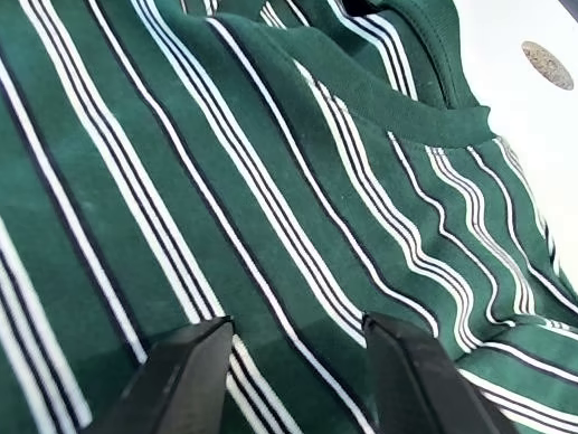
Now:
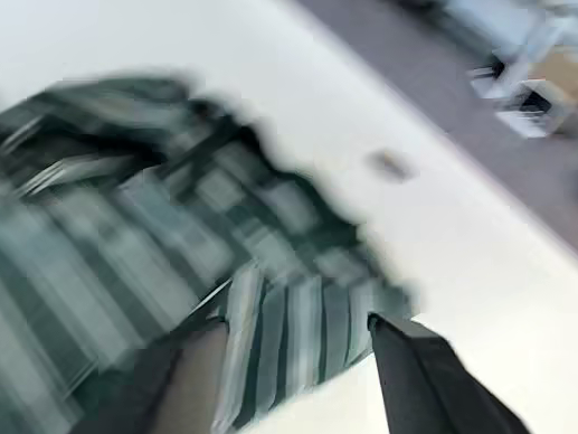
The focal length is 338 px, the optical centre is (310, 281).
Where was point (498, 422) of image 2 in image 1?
on the gripper
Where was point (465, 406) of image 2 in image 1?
on the gripper
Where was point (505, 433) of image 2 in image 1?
on the gripper
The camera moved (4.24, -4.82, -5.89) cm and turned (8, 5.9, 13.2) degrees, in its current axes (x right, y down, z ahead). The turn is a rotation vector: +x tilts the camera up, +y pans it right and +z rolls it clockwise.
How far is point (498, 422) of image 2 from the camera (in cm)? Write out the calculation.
Same point in image 1: it moves with the camera, so can't triangulate
Estimated depth ≈ 5.9 cm
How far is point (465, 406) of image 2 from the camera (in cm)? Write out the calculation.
Same point in image 1: it moves with the camera, so can't triangulate
Estimated depth ≈ 6.1 cm
